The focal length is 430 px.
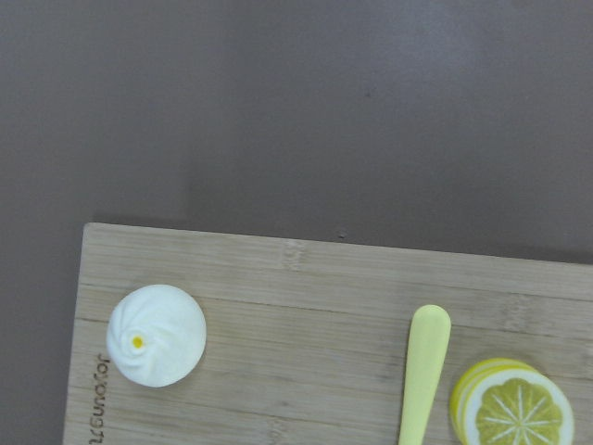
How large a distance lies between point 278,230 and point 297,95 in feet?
0.302

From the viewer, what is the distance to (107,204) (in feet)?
0.992

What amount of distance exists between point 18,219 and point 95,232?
0.072 meters

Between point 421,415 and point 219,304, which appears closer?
point 421,415

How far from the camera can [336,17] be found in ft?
0.945

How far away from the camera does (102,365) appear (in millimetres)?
280

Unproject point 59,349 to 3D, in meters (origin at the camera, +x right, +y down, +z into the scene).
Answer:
(-0.167, 0.091, 0.301)

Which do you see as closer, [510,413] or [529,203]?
[510,413]

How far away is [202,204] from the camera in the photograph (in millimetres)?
294

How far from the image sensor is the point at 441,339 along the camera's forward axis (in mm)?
247

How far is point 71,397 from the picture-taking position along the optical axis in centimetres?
28.1

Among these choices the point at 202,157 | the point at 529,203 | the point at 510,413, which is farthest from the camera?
the point at 202,157

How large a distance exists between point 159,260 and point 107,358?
0.072 meters

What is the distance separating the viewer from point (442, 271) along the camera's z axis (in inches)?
10.06

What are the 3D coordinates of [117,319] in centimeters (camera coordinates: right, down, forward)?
(-10.5, 5.7, 24.8)

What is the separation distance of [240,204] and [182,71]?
0.103 meters

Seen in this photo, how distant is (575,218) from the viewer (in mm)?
262

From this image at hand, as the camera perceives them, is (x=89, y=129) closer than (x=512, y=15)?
No

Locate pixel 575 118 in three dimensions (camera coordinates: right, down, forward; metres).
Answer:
(0.173, -0.064, 0.265)

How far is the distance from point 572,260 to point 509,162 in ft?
0.232

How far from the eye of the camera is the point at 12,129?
31.5 centimetres

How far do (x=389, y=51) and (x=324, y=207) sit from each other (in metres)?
0.111

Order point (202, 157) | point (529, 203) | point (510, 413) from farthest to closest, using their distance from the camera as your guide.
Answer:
point (202, 157) → point (529, 203) → point (510, 413)
